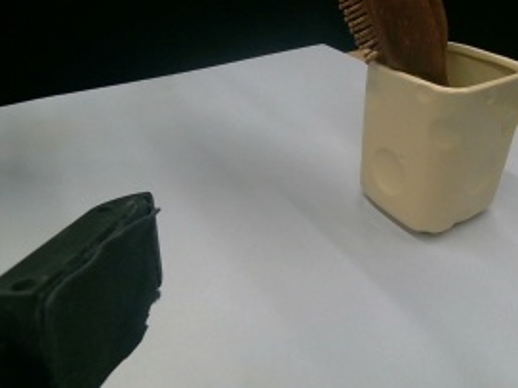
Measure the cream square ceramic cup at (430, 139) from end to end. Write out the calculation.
True span ≈ 13.5 cm
Opposite edges: (407, 226), (456, 44)
Span in the image = √((456 − 407)² + (226 − 44)²) = 188 px
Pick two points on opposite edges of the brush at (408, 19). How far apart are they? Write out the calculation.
True span ≈ 5.8 cm
Opposite edges: (345, 19), (444, 19)
Span in the image = 444 − 345 = 99 px
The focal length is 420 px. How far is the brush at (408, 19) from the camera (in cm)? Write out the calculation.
Distance = focal length × true span ÷ span in the image = 420 × 5.8 ÷ 99 = 24.6 cm
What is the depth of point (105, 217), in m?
0.078
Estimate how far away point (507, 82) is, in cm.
23.9
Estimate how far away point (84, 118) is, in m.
0.445
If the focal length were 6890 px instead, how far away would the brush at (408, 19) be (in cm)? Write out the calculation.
Distance = focal length × true span ÷ span in the image = 6890 × 5.8 ÷ 99 = 403.7 cm
